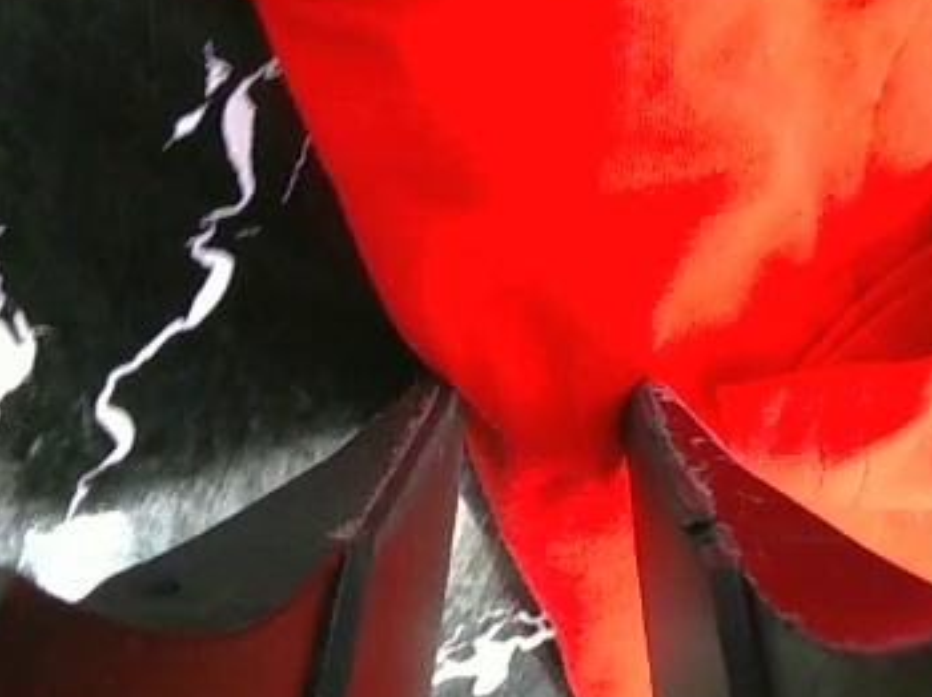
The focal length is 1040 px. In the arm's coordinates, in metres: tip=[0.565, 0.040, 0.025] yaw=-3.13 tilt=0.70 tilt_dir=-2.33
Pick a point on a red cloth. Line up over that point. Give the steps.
Red cloth: pixel (792, 110)
Spot straight below the gripper: (536, 402)
Error right in the picture ≈ 0.034 m
Error up in the picture ≈ 0.042 m
Picture right, in the arm's axes = (cos(yaw), sin(yaw)) = (cos(-3.13), sin(-3.13)) = (-1.000, -0.012)
Picture up, in the arm's axes = (-sin(yaw), cos(yaw)) = (0.012, -1.000)
Move = error right · picture right + error up · picture up = 0.034 · (-1.000, -0.012) + 0.042 · (0.012, -1.000) = (-0.033, -0.042) m
Goal = tip + move = (0.565, 0.040) + (-0.033, -0.042) = (0.532, -0.002) m
Length of the move = √((-0.033)² + (-0.042)²) = 0.053 m
Lined up before the move (within 0.02 m)? 0.053 ≥ 0.02, so no
